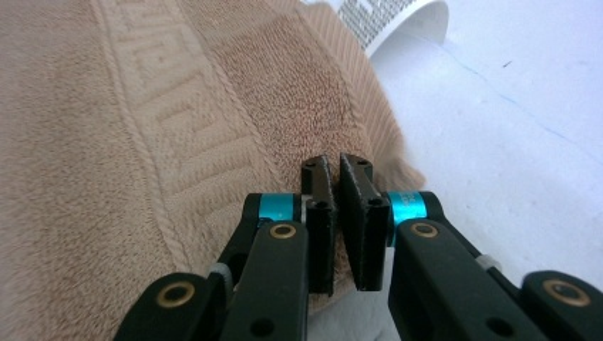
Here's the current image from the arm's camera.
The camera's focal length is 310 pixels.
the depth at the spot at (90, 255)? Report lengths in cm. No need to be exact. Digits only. 12
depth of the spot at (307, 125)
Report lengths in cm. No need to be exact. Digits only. 14
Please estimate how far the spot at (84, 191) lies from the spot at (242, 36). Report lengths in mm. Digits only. 115
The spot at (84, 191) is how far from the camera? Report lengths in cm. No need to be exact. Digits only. 15
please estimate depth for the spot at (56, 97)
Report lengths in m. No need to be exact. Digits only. 0.18
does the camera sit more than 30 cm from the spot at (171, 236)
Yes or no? No
